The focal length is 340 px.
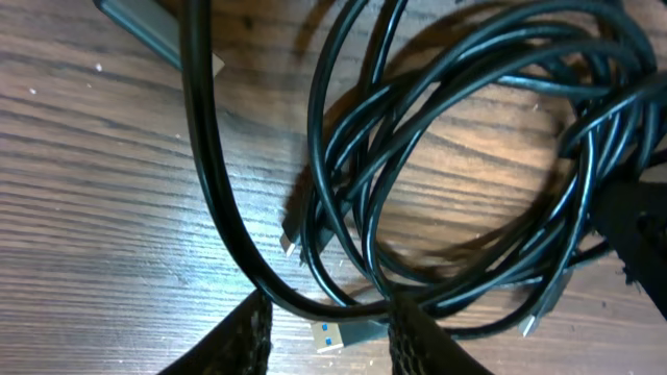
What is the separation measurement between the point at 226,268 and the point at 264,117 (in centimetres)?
6.4

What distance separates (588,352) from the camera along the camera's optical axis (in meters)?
0.209

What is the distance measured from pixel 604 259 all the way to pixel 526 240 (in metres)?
0.061

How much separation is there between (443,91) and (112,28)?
9.1cm

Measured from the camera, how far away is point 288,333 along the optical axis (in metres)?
0.160

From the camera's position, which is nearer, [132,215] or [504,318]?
[132,215]

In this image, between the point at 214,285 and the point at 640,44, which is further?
the point at 214,285

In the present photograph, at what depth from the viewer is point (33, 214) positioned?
0.110m

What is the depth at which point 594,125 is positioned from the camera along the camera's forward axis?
105 mm

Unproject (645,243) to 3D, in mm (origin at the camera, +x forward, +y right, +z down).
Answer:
(111, 103, 18)

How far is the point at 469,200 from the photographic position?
0.133 metres

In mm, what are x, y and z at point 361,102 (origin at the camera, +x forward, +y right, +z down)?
(102, 8, -26)

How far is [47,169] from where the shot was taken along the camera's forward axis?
0.340 feet

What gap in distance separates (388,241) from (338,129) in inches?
2.20

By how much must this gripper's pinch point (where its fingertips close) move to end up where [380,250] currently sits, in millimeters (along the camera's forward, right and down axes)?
(44, 20, -8)

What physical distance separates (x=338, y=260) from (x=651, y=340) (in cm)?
22.1

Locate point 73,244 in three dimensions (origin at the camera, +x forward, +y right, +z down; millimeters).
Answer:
(118, -92, 20)

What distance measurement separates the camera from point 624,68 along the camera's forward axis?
0.101 meters

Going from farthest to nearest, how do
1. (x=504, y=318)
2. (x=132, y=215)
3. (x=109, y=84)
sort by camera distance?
(x=504, y=318), (x=132, y=215), (x=109, y=84)

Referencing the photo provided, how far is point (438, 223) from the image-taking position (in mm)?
137

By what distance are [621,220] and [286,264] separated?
0.125m

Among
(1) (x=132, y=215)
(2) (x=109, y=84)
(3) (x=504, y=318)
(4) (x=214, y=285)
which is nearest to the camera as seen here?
(2) (x=109, y=84)

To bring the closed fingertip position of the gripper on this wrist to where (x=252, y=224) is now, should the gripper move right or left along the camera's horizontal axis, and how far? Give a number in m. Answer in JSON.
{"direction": "left", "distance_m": 0.029}

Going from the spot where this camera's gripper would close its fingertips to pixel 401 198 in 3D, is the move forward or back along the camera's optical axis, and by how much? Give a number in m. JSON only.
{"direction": "forward", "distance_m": 0.033}

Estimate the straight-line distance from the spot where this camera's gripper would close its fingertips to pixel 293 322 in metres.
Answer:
0.069

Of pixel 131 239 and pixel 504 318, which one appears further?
pixel 504 318

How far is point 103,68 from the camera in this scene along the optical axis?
0.091 metres
